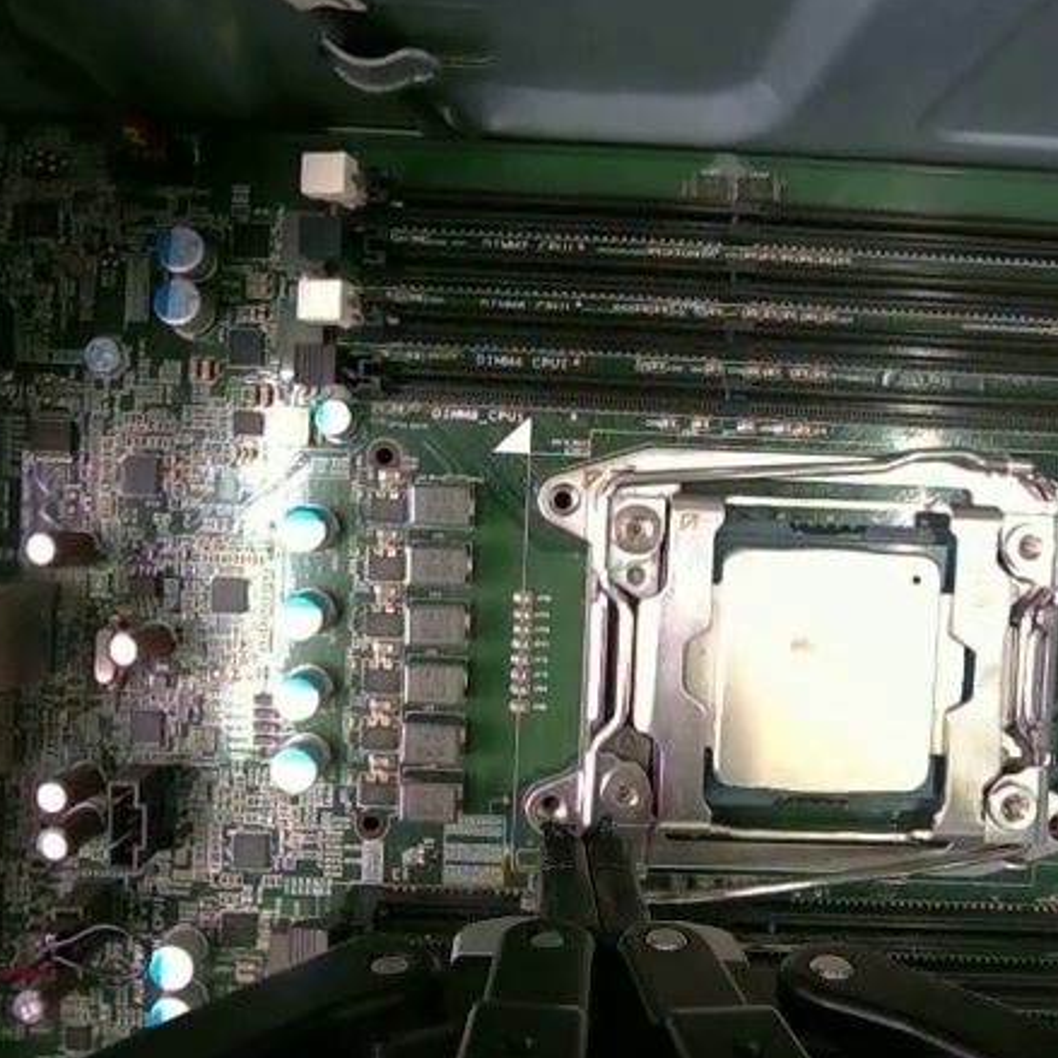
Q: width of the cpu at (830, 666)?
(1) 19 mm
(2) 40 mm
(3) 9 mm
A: 2
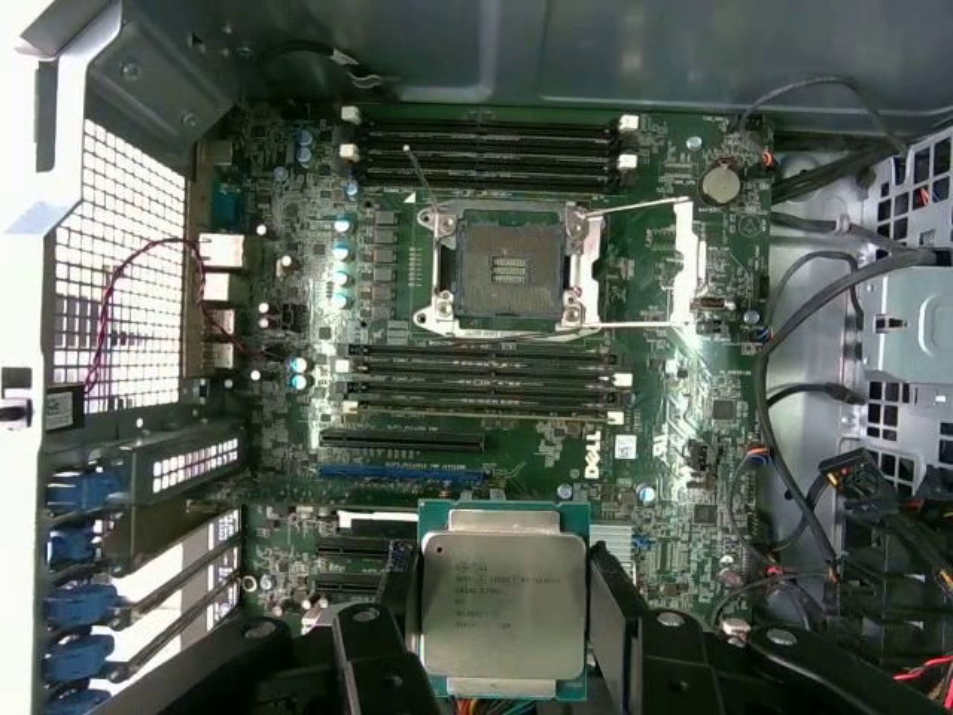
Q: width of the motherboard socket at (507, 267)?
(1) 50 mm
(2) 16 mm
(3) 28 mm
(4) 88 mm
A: 4
